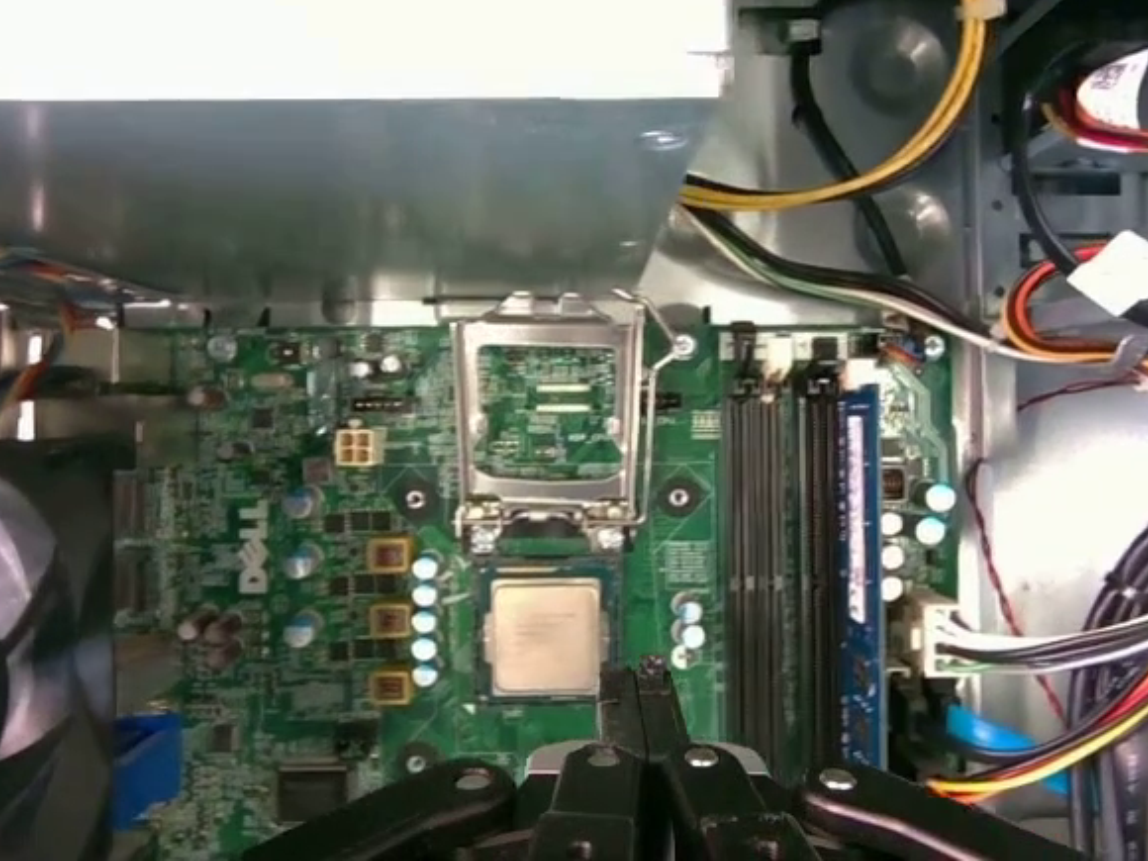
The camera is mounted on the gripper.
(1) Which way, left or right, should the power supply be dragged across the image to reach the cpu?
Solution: Right.
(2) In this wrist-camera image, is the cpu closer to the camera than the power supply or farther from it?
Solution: Farther.
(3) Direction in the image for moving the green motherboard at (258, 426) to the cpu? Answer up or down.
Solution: Down.
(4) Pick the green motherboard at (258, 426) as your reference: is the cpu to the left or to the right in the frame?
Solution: Right.
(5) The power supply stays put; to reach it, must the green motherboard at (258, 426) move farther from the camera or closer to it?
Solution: Closer.
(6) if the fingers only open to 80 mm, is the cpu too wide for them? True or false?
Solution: False.
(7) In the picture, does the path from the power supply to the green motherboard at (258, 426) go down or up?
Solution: Down.
